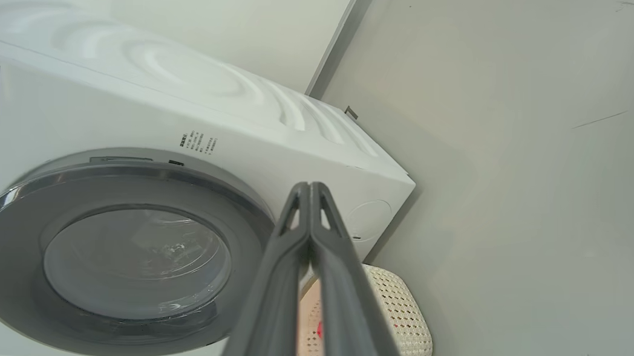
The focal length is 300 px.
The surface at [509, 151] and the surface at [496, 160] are 2.4 cm apart.
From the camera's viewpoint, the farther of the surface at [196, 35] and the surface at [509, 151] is the surface at [196, 35].
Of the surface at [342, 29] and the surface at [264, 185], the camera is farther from the surface at [342, 29].
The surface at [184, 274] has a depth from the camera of 53.6 cm.
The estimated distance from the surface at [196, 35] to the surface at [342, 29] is 45.2 cm.
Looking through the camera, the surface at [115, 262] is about 48.4 cm away.
